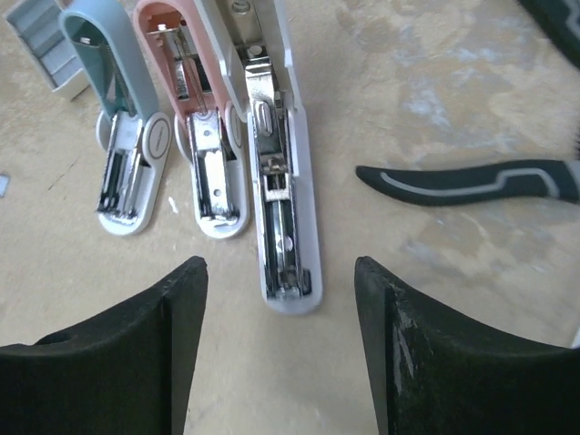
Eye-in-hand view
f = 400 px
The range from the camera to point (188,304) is 0.118 m.
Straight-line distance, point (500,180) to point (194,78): 0.144 m.
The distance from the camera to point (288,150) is 0.174 m.
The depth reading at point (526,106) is 0.191 m.
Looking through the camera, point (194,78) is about 0.172 m away.
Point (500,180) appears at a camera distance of 0.180 m.
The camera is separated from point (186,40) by 0.157 m.
